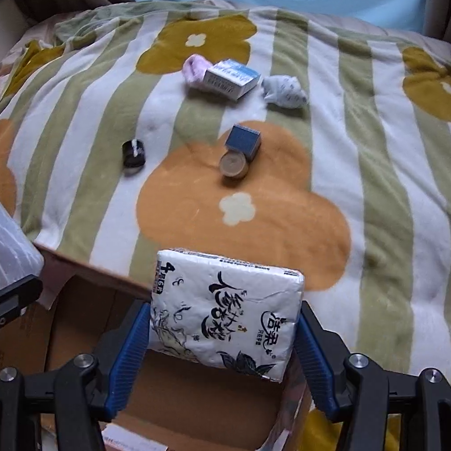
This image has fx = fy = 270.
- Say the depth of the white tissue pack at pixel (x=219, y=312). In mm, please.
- ~106 mm
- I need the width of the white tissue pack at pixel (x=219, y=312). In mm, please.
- ~59 mm
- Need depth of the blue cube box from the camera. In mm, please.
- ~336 mm
